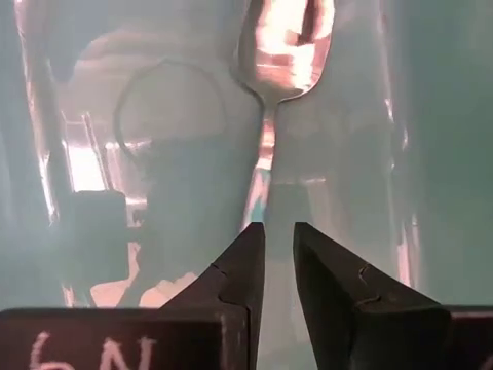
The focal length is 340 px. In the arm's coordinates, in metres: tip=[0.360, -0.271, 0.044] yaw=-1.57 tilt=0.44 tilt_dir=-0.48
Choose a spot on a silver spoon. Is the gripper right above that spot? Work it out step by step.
Silver spoon: pixel (280, 51)
Where the gripper would land: (259, 227)
Offset right in the picture ≈ 0.007 m
Offset up in the picture ≈ 0.074 m
Picture right, in the arm's axes = (cos(yaw), sin(yaw)) = (cos(-1.57), sin(-1.57)) = (0.001, -1.000)
Picture up, in the arm's axes = (-sin(yaw), cos(yaw)) = (1.000, 0.001)
Move = offset right × picture right + offset up × picture up = 0.007 × (0.001, -1.000) + 0.074 × (1.000, 0.001) = (0.074, -0.007) m
New position = tip + move = (0.360, -0.271) + (0.074, -0.007) = (0.434, -0.278) m
Distance to move = √(0.074² + (-0.007)²) = 0.074 m
Lined up (within 0.02 m)? 0.074 ≥ 0.02, so no
